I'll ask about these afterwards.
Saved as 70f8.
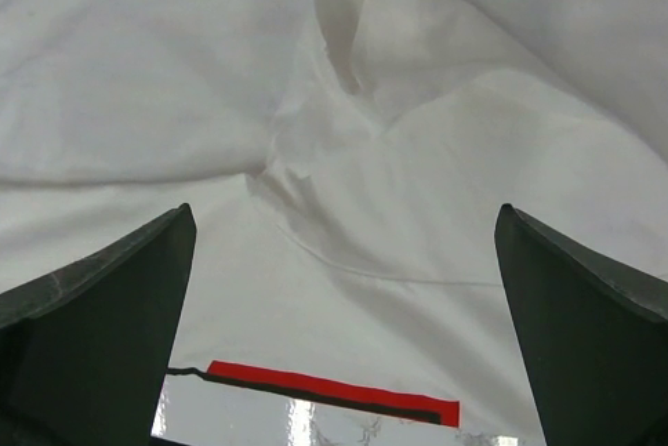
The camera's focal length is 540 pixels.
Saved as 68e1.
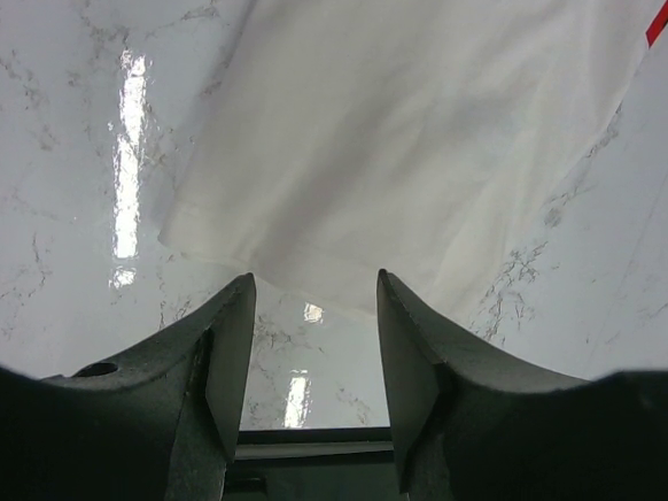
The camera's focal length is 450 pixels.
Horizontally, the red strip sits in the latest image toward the right.
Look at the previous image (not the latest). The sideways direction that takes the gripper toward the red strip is left.
